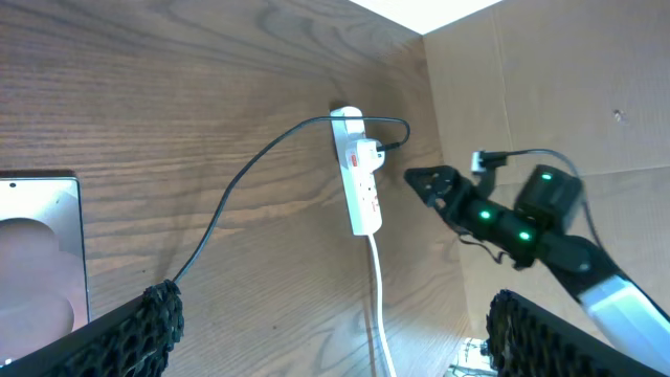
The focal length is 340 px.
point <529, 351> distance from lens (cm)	7.9
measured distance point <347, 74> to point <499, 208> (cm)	32.9
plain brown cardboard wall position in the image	<544, 85>
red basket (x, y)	no red basket in view
